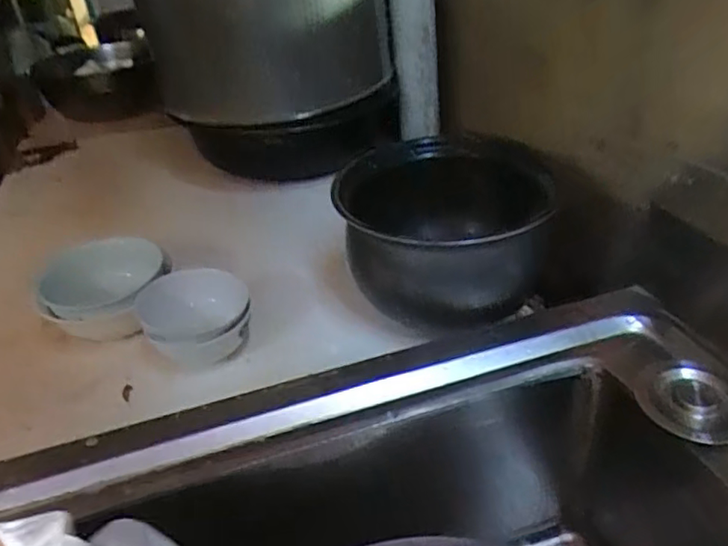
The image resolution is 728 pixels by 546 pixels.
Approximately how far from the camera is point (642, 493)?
622 millimetres

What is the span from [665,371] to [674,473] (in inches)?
7.35

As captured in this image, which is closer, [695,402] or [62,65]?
[695,402]

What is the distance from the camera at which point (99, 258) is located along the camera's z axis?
74.9 cm

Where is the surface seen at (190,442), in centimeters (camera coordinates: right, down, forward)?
(-14.4, 14.1, 49.6)

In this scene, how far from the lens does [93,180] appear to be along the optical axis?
1267mm

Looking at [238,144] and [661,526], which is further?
[238,144]

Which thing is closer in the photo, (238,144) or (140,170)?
(238,144)

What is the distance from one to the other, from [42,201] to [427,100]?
0.728 meters

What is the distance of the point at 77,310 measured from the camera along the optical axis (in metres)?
0.662

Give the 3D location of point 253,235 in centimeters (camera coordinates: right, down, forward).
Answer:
(-20.2, -6.8, 109.1)

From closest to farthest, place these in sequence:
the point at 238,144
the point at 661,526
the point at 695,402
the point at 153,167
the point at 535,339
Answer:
the point at 695,402 → the point at 535,339 → the point at 661,526 → the point at 238,144 → the point at 153,167

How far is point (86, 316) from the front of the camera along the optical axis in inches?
26.23

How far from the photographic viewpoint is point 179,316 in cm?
66.7

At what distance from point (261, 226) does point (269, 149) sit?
0.574ft

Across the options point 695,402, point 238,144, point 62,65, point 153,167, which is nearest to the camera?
point 695,402

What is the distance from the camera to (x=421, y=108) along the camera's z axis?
3.734 feet

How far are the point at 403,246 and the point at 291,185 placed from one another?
0.525 meters

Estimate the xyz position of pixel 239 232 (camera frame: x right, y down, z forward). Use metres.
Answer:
(-0.229, -0.074, 1.097)

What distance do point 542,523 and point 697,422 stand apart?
26.1 centimetres

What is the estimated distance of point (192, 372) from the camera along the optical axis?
629 mm

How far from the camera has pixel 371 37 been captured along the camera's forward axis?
94.5 cm

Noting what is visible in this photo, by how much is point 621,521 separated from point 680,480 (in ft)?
0.248
